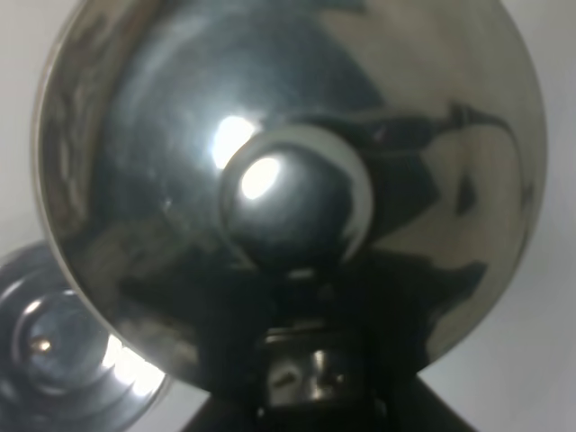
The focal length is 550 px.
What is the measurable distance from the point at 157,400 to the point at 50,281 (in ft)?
0.255

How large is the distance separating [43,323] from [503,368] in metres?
0.247

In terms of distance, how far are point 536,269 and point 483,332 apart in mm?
48

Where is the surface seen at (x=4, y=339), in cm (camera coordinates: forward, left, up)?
(25.8, 13.3, -5.7)

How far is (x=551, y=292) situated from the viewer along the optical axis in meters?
0.320

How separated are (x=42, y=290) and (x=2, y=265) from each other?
0.069ft

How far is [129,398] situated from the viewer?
0.269m

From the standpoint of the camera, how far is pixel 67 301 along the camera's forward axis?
0.263m

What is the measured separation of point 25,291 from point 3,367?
3.7 centimetres

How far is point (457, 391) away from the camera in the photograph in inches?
12.18

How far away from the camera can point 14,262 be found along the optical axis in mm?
257

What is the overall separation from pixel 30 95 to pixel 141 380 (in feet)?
0.472

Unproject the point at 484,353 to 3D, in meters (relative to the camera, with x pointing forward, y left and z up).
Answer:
(0.312, -0.110, -0.077)

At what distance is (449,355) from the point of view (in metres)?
0.308

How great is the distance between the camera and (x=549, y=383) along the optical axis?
1.060 ft

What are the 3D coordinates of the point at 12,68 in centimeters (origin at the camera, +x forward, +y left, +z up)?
(25.0, 12.5, 6.7)

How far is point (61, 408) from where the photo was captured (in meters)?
0.263

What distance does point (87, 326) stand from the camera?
26.5 centimetres
